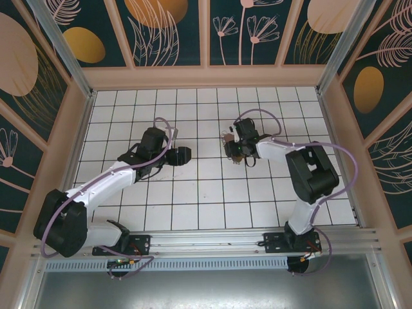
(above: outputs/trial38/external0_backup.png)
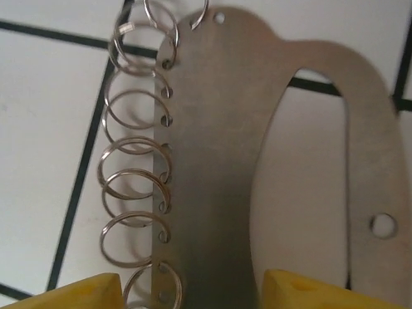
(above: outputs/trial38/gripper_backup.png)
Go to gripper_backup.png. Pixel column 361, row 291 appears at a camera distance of 10.6cm.
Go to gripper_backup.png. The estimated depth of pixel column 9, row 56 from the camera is 12.8cm.
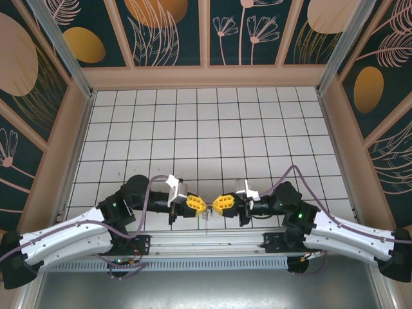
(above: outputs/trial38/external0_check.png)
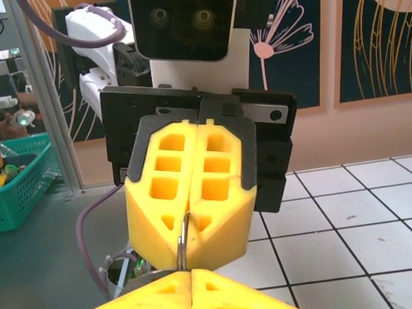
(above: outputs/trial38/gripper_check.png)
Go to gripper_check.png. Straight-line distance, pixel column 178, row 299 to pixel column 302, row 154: 72.9cm.
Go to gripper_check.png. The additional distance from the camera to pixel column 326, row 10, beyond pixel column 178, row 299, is 59.6cm.
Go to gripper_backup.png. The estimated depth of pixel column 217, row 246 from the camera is 11.0cm.
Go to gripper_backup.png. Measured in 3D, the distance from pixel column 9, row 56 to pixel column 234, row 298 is 12.6cm.
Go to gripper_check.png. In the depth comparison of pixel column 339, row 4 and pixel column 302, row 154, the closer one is pixel column 339, row 4.
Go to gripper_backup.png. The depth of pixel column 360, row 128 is 11.2cm.
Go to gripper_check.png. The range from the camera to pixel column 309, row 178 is 66.8cm.
